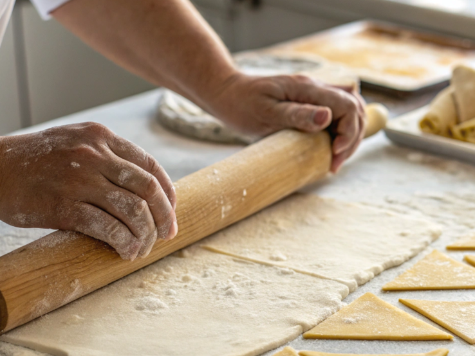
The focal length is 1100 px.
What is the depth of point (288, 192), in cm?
101.1
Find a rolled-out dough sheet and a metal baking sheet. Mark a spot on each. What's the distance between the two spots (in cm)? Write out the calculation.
Rolled-out dough sheet: pixel (182, 317), depth ≈ 82.4 cm
Metal baking sheet: pixel (390, 55), depth ≈ 143.8 cm
Gap in the image plane ≈ 38.1 cm
Depth gap = 143.8 − 82.4 = 61.4 cm
Distance = √(gap in the image plane² + depth gap²) = √(38.1² + 61.4²) = 72.3 cm
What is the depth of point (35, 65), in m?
1.915
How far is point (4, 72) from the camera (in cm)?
185.1
